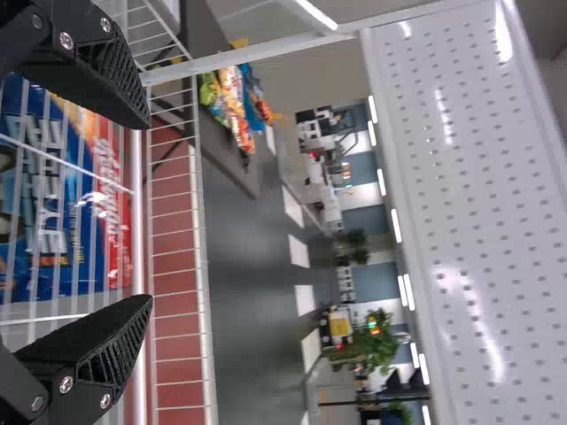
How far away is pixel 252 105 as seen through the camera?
64.84 inches

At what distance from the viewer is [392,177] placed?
0.413m

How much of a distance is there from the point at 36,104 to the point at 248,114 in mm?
1305

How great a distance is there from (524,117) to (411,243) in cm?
19.7

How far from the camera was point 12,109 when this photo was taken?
391mm

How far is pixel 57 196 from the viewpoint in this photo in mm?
401

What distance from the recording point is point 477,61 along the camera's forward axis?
424mm

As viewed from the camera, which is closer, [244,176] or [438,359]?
[438,359]

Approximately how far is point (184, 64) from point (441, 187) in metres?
0.396

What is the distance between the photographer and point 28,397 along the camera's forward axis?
89 millimetres

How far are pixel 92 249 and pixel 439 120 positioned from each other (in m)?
0.447

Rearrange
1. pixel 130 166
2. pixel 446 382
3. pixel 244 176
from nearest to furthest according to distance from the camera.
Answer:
pixel 446 382 → pixel 130 166 → pixel 244 176

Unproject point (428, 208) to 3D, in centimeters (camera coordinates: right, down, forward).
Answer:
(16.1, -0.2, 39.8)

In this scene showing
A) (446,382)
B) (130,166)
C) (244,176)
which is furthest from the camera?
(244,176)

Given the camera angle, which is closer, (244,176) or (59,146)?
(59,146)

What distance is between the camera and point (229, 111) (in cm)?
141.5

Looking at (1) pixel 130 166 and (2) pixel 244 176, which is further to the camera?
(2) pixel 244 176

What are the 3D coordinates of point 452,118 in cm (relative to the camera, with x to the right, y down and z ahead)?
(19.7, -11.1, 41.5)

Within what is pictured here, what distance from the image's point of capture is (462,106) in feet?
1.363

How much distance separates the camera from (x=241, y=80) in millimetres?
1619

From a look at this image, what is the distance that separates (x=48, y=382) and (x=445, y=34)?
0.515 m

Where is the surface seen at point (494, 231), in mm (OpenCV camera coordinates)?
(227, 23, 380)

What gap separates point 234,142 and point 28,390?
1487 millimetres
